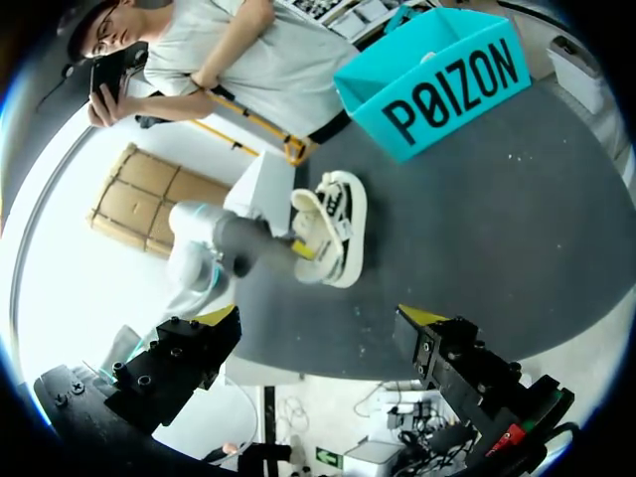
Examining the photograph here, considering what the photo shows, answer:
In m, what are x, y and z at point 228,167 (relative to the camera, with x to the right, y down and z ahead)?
(-0.917, -0.696, 1.946)

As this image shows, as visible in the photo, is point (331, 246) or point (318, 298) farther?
point (318, 298)

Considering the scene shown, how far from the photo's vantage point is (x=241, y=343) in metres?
0.632

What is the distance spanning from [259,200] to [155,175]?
1.439 m

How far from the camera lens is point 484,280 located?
0.208 m

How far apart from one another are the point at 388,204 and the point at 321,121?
16.26 inches

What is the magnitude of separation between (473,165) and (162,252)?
1710 mm

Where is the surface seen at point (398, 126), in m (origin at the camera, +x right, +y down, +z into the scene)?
(0.145, -0.192, 0.317)

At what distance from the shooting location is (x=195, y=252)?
0.411 metres

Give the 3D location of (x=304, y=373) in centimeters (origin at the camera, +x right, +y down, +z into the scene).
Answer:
(-2.7, 29.9, 38.5)

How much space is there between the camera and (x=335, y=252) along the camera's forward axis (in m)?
0.351

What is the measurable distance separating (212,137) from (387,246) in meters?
2.287

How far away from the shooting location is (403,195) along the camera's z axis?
36.4cm

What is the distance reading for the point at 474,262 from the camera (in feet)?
0.748

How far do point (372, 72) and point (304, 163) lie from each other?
15.90 inches

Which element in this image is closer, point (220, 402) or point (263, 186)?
point (263, 186)

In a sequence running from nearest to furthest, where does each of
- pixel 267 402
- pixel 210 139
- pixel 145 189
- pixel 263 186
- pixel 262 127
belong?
pixel 263 186 < pixel 145 189 < pixel 267 402 < pixel 210 139 < pixel 262 127

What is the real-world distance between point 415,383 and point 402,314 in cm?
98.3

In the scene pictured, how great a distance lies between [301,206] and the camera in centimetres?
40.1

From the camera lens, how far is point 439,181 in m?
0.311

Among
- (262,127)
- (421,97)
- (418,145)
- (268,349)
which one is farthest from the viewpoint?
(262,127)

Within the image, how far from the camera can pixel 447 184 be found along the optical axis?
0.297 metres

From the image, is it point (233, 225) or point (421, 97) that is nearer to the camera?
point (421, 97)
